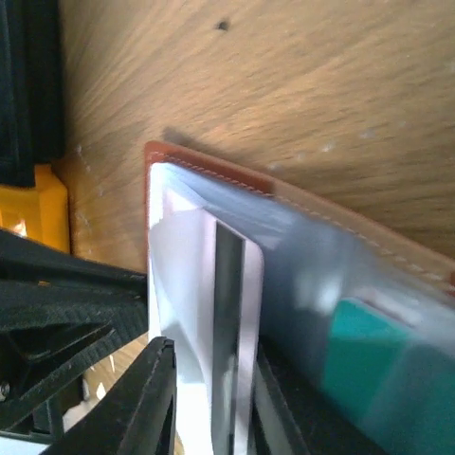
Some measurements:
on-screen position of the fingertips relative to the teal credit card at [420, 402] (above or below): Above.
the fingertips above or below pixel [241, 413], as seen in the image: Above.
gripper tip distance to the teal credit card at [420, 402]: 5 cm.
